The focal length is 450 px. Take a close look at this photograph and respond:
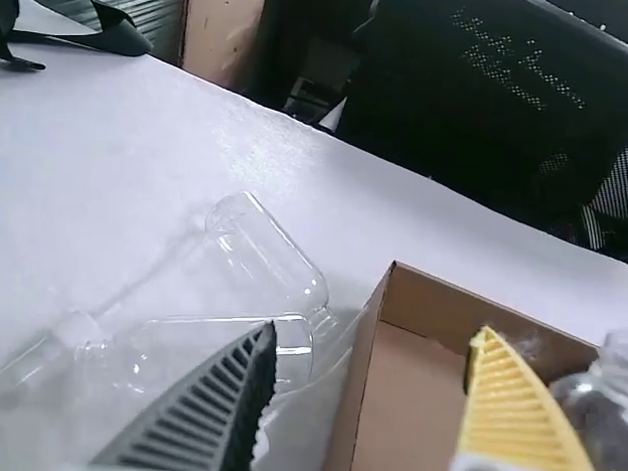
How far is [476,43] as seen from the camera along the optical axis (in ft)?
1.525

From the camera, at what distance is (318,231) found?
0.356 meters

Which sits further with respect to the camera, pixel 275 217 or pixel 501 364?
pixel 275 217

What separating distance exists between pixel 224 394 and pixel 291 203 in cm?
28.4

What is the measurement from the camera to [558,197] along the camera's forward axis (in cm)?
54.3

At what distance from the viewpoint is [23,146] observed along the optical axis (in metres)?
0.318

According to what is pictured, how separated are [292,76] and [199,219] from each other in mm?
1341

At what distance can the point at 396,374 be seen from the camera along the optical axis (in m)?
0.280

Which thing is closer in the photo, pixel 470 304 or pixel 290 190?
pixel 470 304

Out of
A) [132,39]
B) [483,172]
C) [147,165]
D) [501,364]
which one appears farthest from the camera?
[483,172]

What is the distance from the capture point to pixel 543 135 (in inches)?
19.52

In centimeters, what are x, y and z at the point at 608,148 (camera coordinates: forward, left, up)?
(47.9, -31.0, 9.2)

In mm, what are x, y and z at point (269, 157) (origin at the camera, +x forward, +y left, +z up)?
(406, 40, 70)

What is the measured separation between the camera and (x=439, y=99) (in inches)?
20.28

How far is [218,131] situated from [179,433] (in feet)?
1.172

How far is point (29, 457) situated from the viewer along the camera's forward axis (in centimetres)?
19.0

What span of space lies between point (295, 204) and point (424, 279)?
133mm

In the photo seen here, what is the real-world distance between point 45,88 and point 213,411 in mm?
380

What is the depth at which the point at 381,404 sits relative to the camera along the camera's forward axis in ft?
0.859

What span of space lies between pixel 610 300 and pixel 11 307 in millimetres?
474

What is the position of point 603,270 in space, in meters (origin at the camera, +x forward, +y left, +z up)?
(0.461, -0.292, -0.035)

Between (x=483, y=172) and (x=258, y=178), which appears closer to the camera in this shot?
(x=258, y=178)

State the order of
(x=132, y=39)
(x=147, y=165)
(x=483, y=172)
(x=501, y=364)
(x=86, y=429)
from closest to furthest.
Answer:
1. (x=501, y=364)
2. (x=86, y=429)
3. (x=147, y=165)
4. (x=132, y=39)
5. (x=483, y=172)
